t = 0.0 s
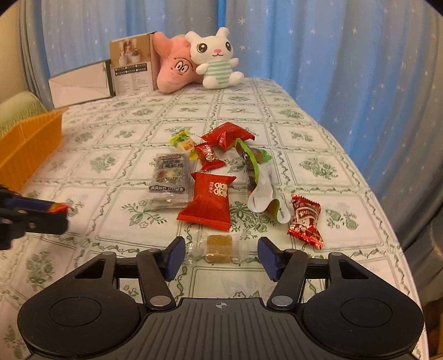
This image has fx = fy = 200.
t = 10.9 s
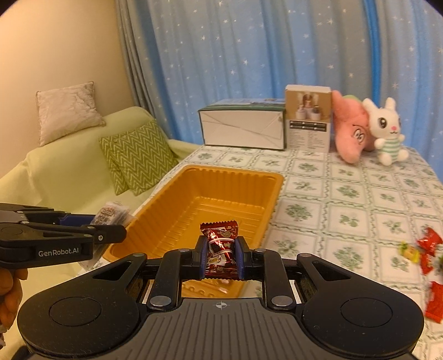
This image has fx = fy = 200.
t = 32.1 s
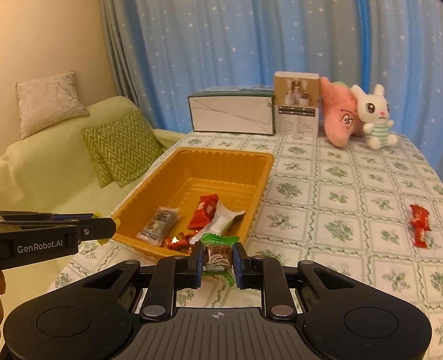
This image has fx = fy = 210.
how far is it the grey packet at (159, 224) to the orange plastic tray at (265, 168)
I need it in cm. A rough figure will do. 20 cm
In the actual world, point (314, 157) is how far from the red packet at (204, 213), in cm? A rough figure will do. 32 cm
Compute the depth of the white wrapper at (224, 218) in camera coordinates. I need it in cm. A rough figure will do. 34 cm
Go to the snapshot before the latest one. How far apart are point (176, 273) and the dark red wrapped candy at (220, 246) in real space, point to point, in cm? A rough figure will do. 6 cm
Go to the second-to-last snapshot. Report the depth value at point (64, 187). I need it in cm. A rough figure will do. 99 cm
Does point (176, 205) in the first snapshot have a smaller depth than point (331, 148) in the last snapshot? Yes
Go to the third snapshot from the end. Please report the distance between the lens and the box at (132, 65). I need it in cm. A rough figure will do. 48 cm
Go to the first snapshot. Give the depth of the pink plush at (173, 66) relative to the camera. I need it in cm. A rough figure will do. 49 cm
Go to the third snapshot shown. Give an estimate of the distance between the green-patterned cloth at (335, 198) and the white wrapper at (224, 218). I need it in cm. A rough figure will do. 22 cm
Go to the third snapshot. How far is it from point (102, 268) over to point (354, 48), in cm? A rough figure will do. 92 cm
